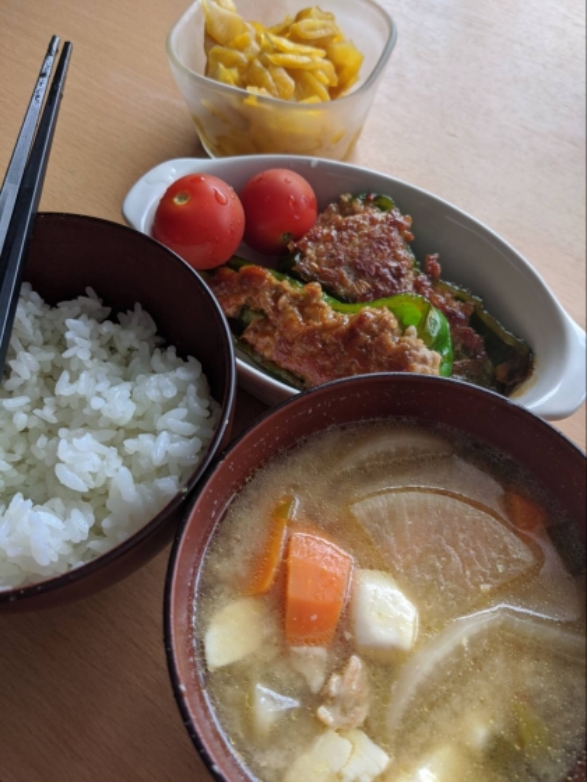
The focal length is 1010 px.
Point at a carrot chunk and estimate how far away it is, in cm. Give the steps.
Location: (315, 589)
Opposite edges: (309, 645), (319, 536)
Apparent size = sqrt((319 - 309)**2 + (645 - 536)**2) = 109 px
Physical size ~ 2.8 cm
Depth = focal length * physical size / apparent size = 1010 * 2.8 / 109 = 25.9 cm
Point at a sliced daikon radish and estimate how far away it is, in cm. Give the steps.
Location: (443, 549)
Opposite edges: (351, 507), (513, 579)
Apparent size = sqrt((513 - 351)**2 + (579 - 507)**2) = 177 px
Physical size ~ 4.7 cm
Depth = focal length * physical size / apparent size = 1010 * 4.7 / 177 = 26.8 cm
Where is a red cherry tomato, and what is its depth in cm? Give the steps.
Location: (200, 220)
Opposite edges: (179, 179), (221, 263)
Apparent size = sqrt((221 - 179)**2 + (263 - 179)**2) = 94 px
Physical size ~ 3.0 cm
Depth = focal length * physical size / apparent size = 1010 * 3.0 / 94 = 32.2 cm
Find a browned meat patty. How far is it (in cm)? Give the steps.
Location: (317, 330)
Opposite edges: (208, 283), (438, 372)
Apparent size = sqrt((438 - 208)**2 + (372 - 283)**2) = 247 px
Physical size ~ 7.8 cm
Depth = focal length * physical size / apparent size = 1010 * 7.8 / 247 = 31.9 cm
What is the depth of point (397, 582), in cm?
26.1
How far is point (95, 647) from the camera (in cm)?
28.0
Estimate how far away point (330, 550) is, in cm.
26.3
